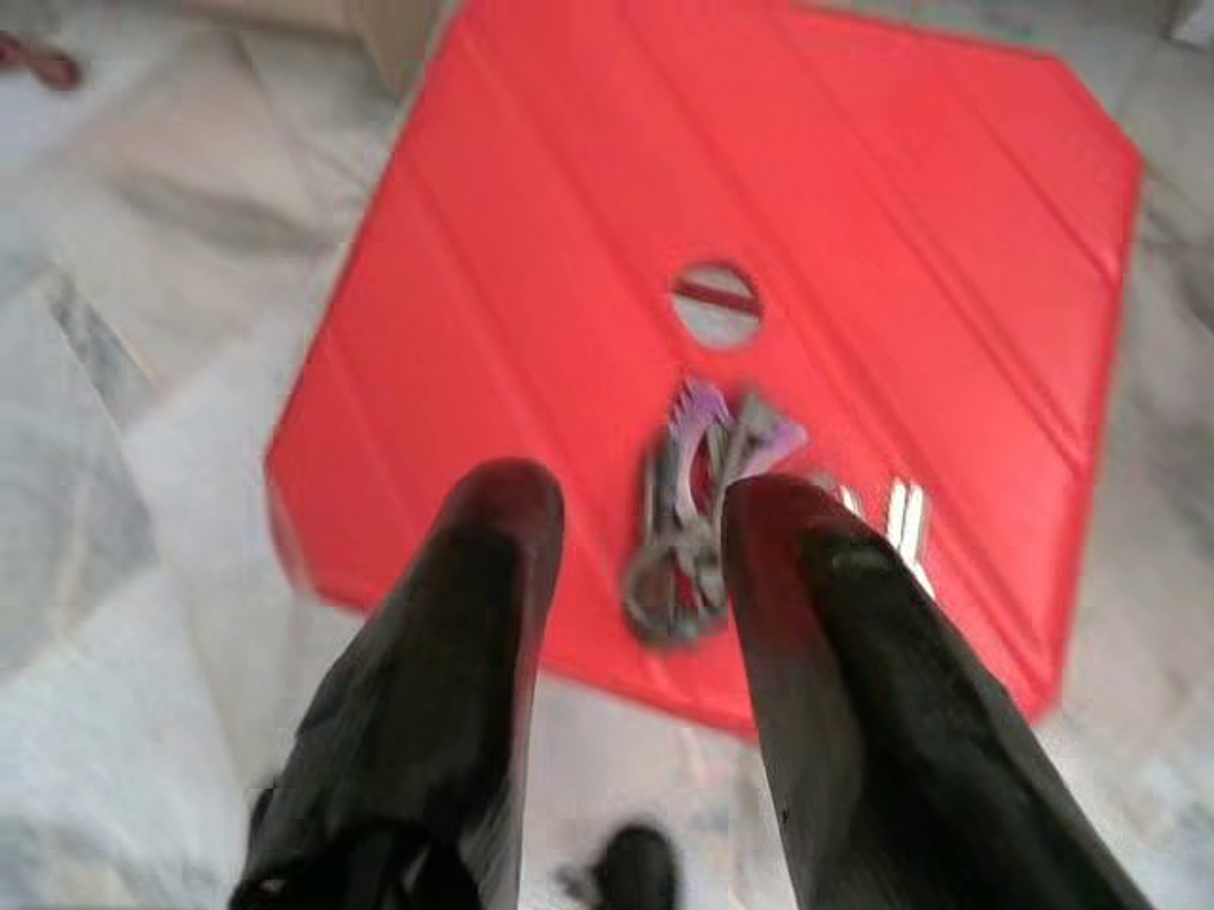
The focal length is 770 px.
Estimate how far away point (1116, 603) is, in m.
0.66
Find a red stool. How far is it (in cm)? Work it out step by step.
Position in the image: (761, 321)
Endpoints: (339, 283), (1098, 434)
Size in pixels = sqrt((1098 - 339)^2 + (434 - 283)^2) = 774 px
Actual size: about 26.0 cm
Depth = focal length * actual size / size in pixels = 770 * 26.0 / 774 = 25.9 cm
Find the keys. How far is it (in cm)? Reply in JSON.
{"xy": [691, 503], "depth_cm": 23.5}
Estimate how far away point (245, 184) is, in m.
0.81
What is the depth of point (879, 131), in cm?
27.4
